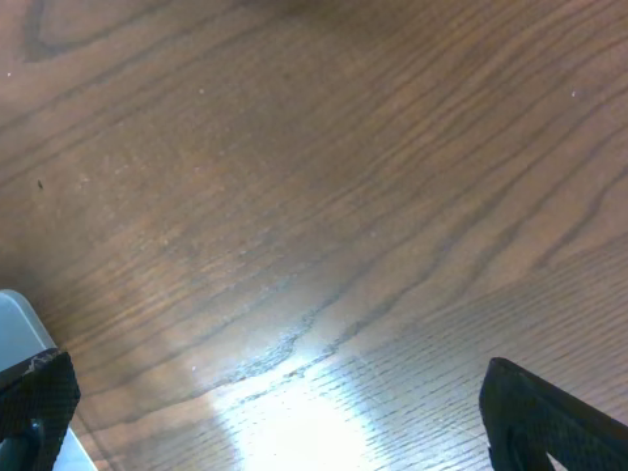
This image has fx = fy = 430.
[request] Taking depth into account, what's the distance between the spot at 592,208 and the spot at 552,365?
[A] 9 millimeters [B] 42 millimeters [C] 20 millimeters [D] 92 millimeters
[reply] D
[request] What's the distance from my viewpoint to the spot at 592,208?
[A] 390 millimeters [B] 248 millimeters [C] 612 millimeters [D] 158 millimeters
[reply] B
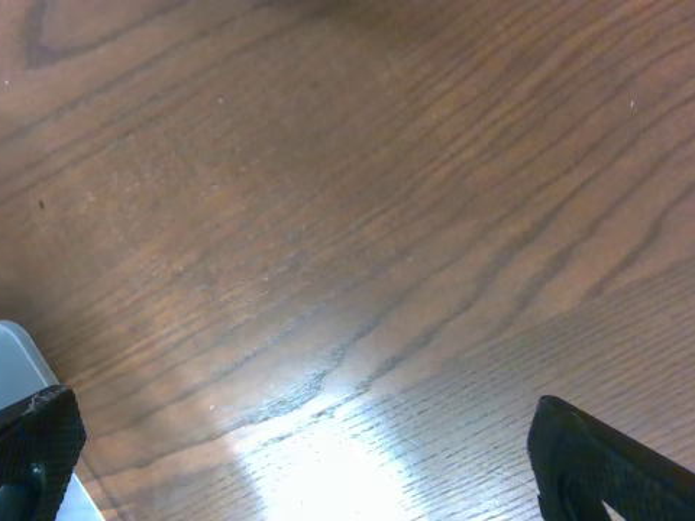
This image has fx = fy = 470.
[request] Taking depth into account, what's the distance between the spot at 36,479 and the spot at 70,248?
[A] 399 millimeters [B] 211 millimeters [C] 756 millimeters [D] 1432 millimeters
[reply] B
[request] What's the distance from my viewpoint to the spot at 435,343?
[A] 376 millimeters [B] 258 millimeters
[reply] B
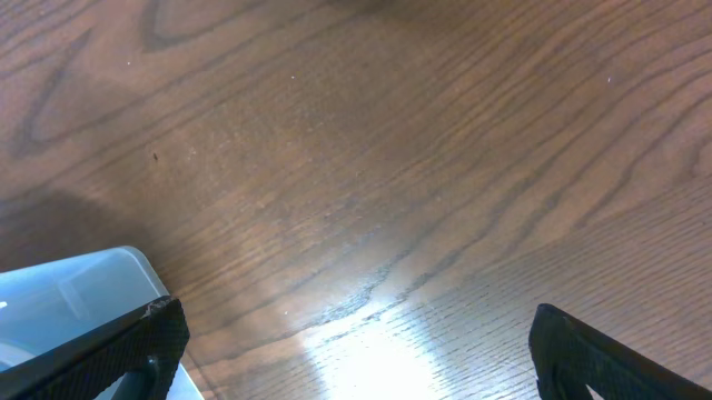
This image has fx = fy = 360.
[request] Taking depth into account, what's the distance between the spot at 640,295 and the spot at 216,330?
[A] 547 millimeters [B] 95 millimeters [C] 305 millimeters [D] 170 millimeters
[reply] C
[request] What's the distance from my viewpoint to the spot at 585,115?
[A] 60 millimeters [B] 230 millimeters [C] 450 millimeters [D] 117 millimeters
[reply] B
